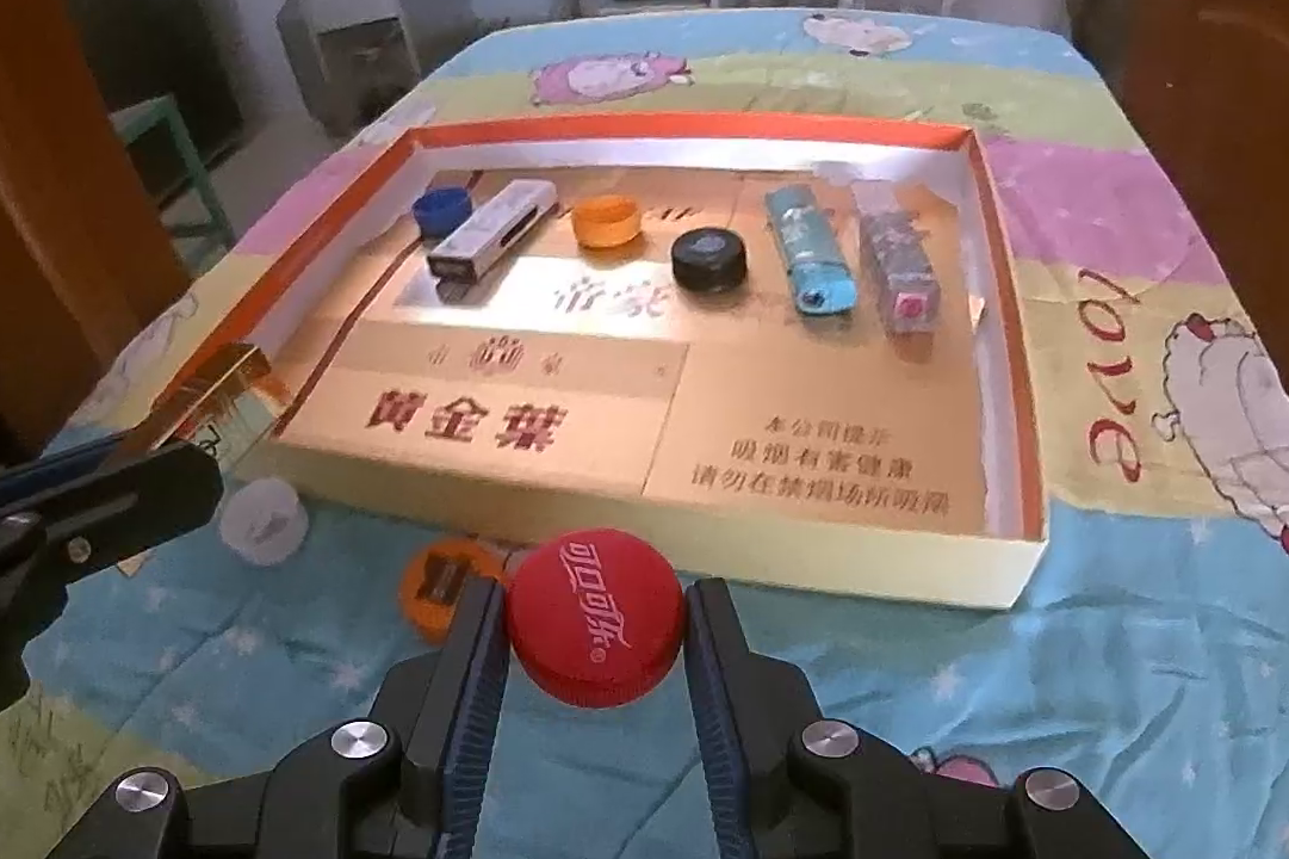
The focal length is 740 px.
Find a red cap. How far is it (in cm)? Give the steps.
Pixel: (599, 600)
Opposite edges: (595, 530), (595, 706)
Size in the image = 706 - 530 = 176 px
Actual size ≈ 3.0 cm
Depth = focal length × actual size / size in the image = 740 × 3.0 / 176 = 12.6 cm
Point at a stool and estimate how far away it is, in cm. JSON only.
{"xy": [161, 110], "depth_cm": 130.0}
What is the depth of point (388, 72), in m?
1.93
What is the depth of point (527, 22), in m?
1.90
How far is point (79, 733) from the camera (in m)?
0.18
